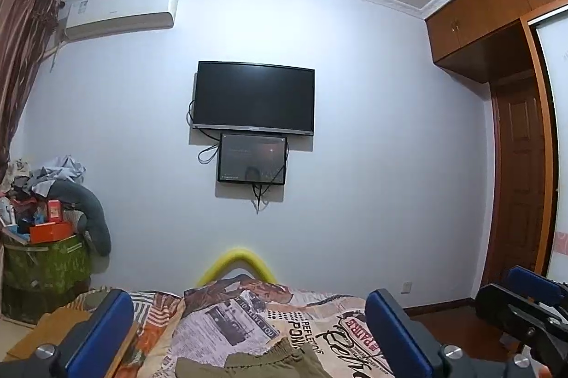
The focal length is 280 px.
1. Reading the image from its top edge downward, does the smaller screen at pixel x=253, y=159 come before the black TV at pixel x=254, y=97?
no
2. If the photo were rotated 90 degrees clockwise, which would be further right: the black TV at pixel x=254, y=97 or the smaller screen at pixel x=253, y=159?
the black TV
